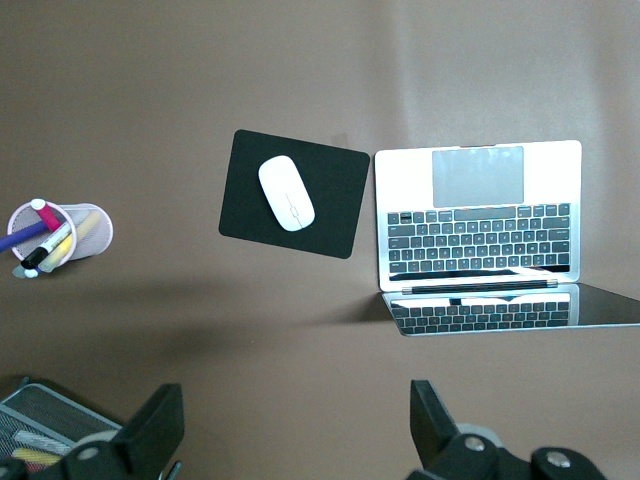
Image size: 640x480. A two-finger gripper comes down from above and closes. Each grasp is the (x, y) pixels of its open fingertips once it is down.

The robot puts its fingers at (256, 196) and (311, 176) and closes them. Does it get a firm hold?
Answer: Yes

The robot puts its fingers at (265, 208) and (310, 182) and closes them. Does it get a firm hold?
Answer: Yes

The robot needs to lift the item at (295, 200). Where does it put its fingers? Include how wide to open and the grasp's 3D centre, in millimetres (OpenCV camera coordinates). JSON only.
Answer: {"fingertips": [[264, 204], [310, 183]], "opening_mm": 76, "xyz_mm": [-53, -75, 580]}

